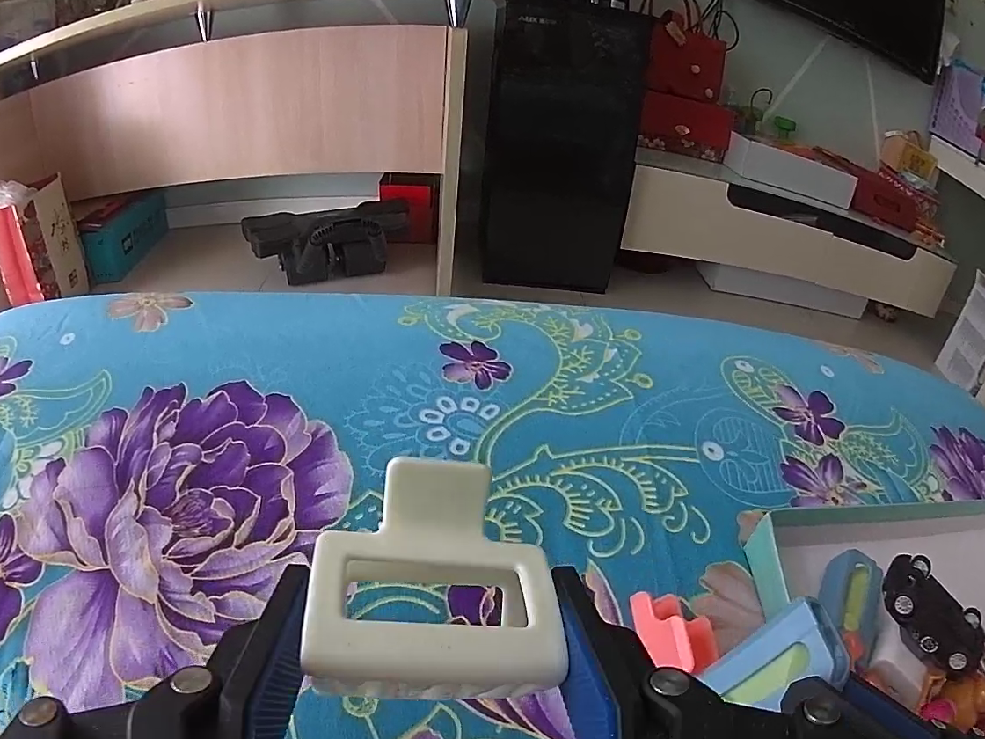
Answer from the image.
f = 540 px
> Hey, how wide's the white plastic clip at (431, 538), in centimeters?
Best guess: 4.9cm.
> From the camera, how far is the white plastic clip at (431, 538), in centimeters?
It's roughly 11.4cm from the lens.
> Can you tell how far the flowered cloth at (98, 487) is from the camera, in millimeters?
Depth: 260mm.
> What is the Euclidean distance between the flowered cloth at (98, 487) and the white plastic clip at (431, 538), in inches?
About 9.2in apart.
